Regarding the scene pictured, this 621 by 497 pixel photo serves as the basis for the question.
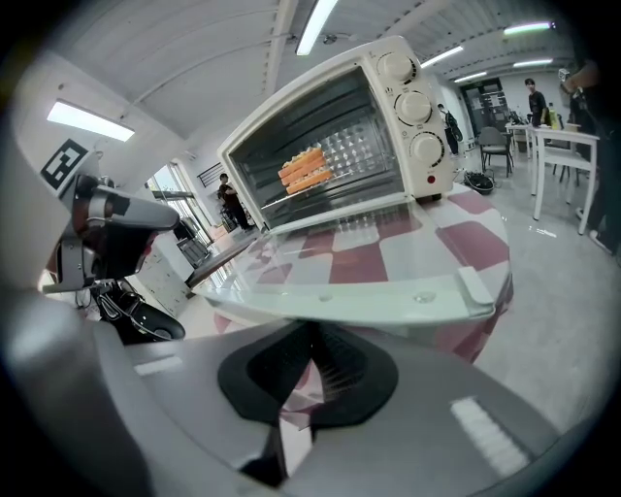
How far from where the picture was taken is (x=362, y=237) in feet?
0.710

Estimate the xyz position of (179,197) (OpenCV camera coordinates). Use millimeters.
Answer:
(-4863, -1638, 4086)

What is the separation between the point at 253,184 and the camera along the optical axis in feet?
1.113

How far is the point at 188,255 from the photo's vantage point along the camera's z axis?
2.895m

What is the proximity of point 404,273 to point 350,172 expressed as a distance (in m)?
0.204

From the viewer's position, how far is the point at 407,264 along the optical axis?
0.136 m

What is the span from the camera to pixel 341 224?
28.7cm

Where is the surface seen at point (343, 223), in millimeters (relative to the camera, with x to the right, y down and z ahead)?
(58, -38, 286)

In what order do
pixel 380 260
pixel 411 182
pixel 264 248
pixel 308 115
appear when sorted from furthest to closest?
1. pixel 264 248
2. pixel 308 115
3. pixel 411 182
4. pixel 380 260

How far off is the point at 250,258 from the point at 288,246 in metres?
0.106

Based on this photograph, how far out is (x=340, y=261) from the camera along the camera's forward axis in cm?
19.1

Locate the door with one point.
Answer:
[369,282]

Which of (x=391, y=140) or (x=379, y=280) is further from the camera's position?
(x=391, y=140)

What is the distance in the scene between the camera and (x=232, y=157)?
0.289 meters

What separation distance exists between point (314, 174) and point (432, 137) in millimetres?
216

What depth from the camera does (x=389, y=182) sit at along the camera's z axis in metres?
0.221

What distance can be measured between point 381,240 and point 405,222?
52 millimetres
